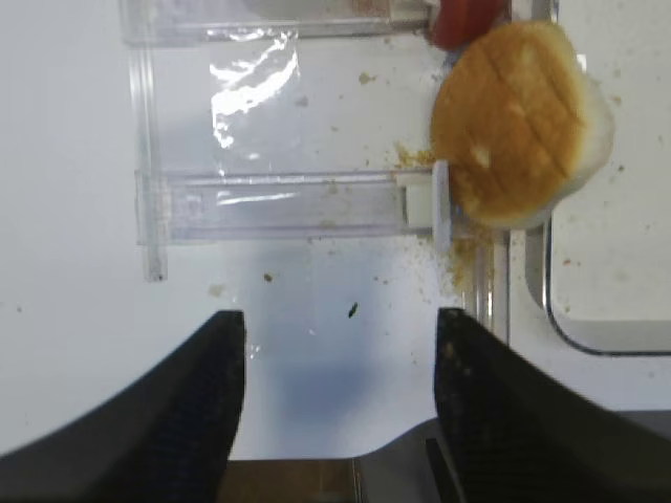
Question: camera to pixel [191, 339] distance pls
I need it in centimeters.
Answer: 10.0

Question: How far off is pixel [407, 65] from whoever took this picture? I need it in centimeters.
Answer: 25.6

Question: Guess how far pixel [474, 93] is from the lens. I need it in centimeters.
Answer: 22.2

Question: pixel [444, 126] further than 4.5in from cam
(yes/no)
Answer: Yes.

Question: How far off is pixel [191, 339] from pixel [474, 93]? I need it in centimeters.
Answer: 16.9

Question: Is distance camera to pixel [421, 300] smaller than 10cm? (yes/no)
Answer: No.

